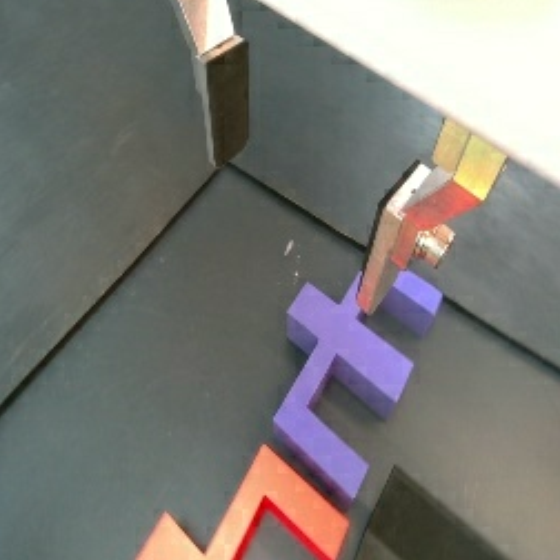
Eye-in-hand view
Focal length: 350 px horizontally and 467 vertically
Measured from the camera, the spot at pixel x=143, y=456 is 26.6 centimetres away.
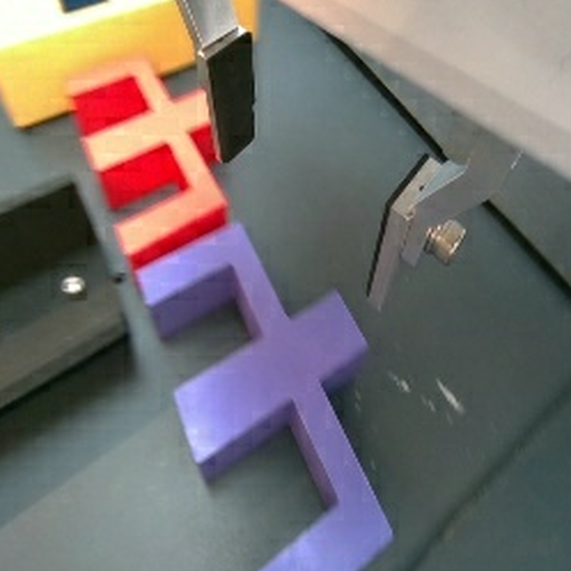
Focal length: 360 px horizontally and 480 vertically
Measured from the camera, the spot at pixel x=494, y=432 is 21.3 centimetres away.
